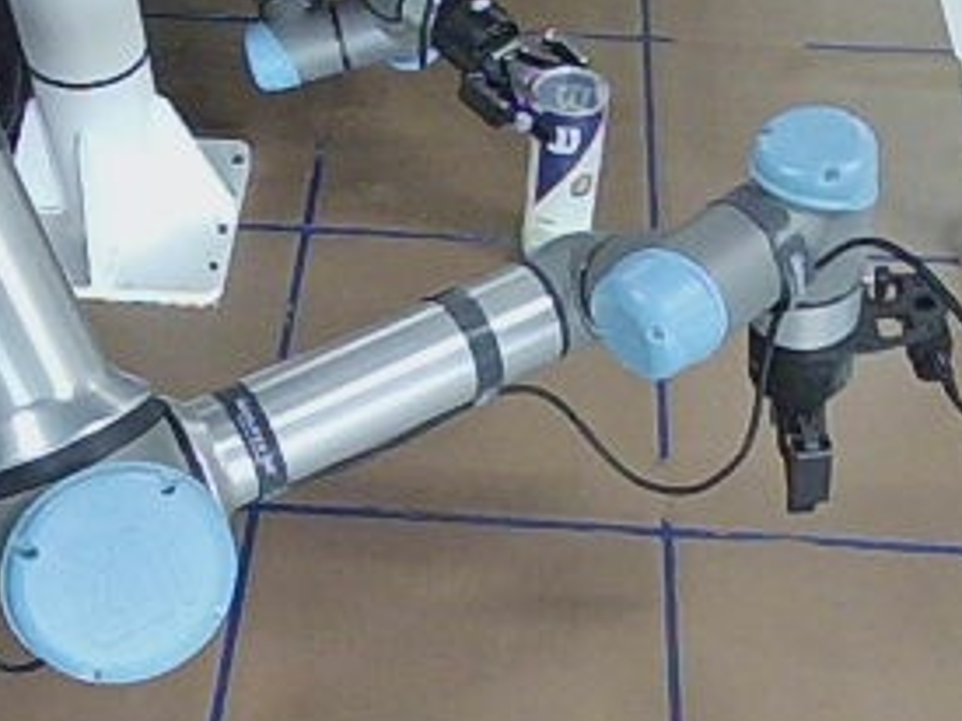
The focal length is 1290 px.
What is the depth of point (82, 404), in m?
0.633
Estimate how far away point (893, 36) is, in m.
1.703
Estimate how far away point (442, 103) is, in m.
1.612
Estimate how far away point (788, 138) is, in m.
0.786
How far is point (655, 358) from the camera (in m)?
0.783
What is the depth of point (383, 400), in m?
0.837
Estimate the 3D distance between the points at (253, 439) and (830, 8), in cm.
130.9
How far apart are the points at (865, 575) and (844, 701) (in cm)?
14.2
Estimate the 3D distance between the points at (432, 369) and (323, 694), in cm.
38.8
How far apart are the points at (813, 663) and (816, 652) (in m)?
0.011
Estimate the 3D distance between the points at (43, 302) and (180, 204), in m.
0.853
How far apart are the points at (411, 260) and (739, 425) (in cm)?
41.4
